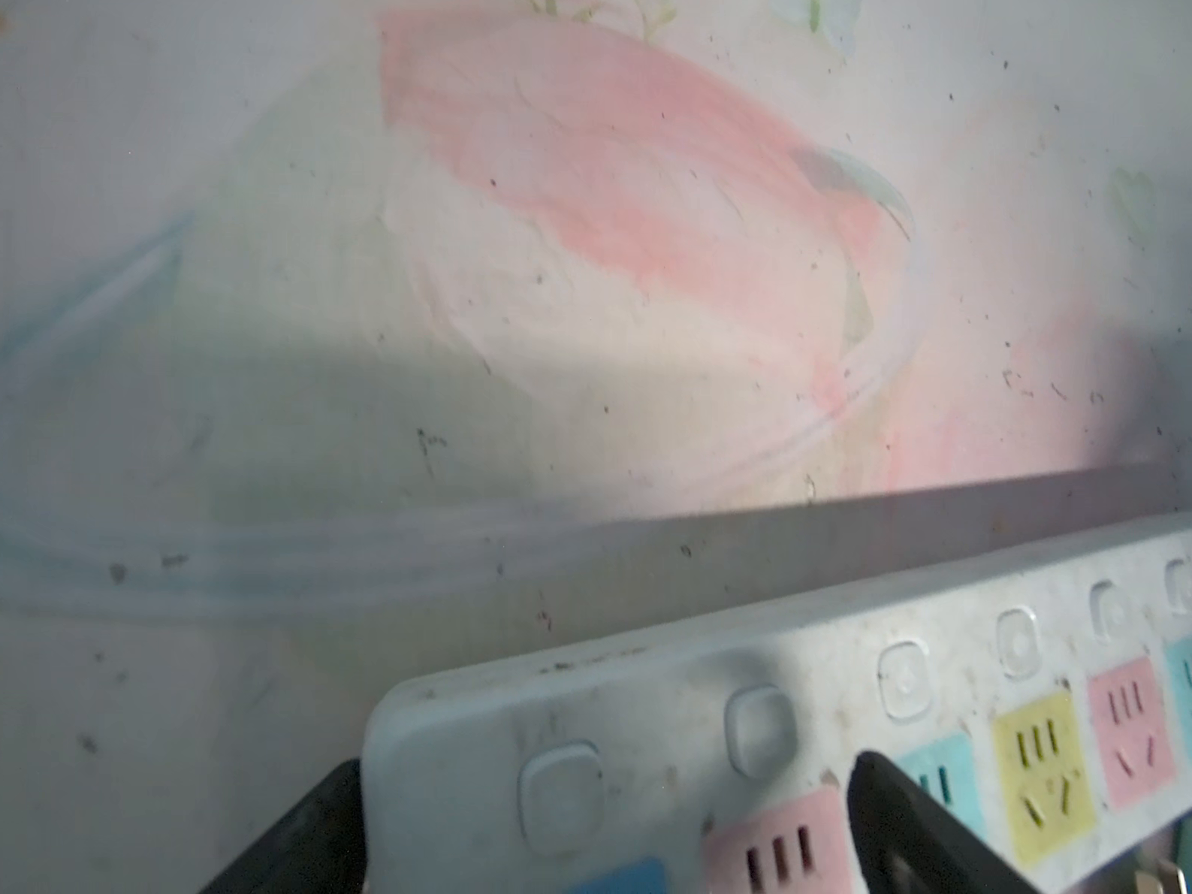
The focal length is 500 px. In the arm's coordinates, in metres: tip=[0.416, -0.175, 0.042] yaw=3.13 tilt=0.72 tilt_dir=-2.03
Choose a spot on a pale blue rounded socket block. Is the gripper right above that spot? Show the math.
Pale blue rounded socket block: at (940, 764)
Spot straight below the gripper: (601, 775)
Error right in the image ≈ 0.088 m
Error up in the image ≈ -0.008 m, ignoring height (the point only appears above the landing spot because of the viewpoint)
Image right, in the arm's axes = (cos(yaw), sin(yaw)) = (cos(3.13), sin(3.13)) = (-1.000, 0.012)
Image up, in the arm's axes = (-sin(yaw), cos(yaw)) = (-0.012, -1.000)
Move = error right × image right + error up × image up = 0.088 × (-1.000, 0.012) + (-0.008) × (-0.012, -1.000) = (-0.088, 0.009) m
Goal = tip + move = (0.416, -0.175) + (-0.088, 0.009) = (0.328, -0.166) m
Length of the move = √((-0.088)² + 0.009²) = 0.088 m
Lined up (within 0.02 m)? 0.088 ≥ 0.02, so no
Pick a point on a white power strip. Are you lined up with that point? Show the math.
White power strip: at (1060, 682)
Spot straight below the gripper: (601, 775)
Error right in the image ≈ 0.137 m
Error up in the image ≈ 0.008 m
Image right, in the arm's axes = (cos(yaw), sin(yaw)) = (cos(3.13), sin(3.13)) = (-1.000, 0.012)
Image up, in the arm's axes = (-sin(yaw), cos(yaw)) = (-0.012, -1.000)
Move = error right × image right + error up × image up = 0.137 × (-1.000, 0.012) + 0.008 × (-0.012, -1.000) = (-0.137, -0.006) m
Goal = tip + move = (0.416, -0.175) + (-0.137, -0.006) = (0.279, -0.181) m
Length of the move = √((-0.137)² + (-0.006)²) = 0.137 m
Lined up (within 0.02 m)? 0.137 ≥ 0.02, so no
